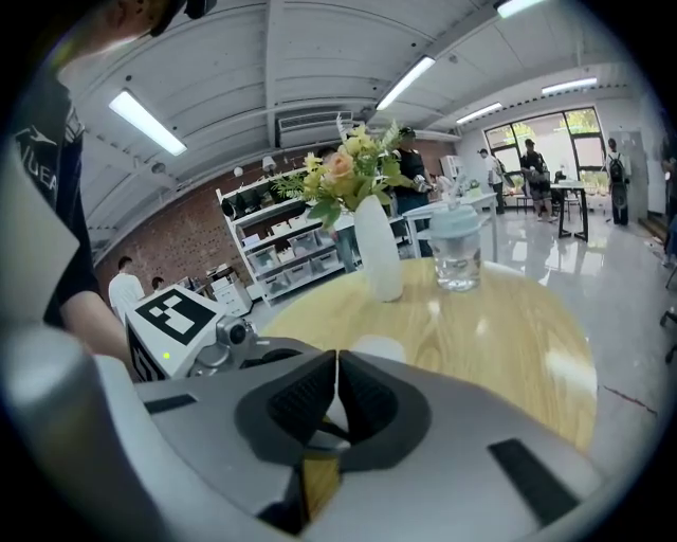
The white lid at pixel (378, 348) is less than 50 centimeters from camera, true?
Yes
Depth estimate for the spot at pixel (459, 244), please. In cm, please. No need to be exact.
~22 centimeters
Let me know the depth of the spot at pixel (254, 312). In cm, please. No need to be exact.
~239 centimeters
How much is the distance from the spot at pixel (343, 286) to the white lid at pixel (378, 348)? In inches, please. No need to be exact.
~10 inches
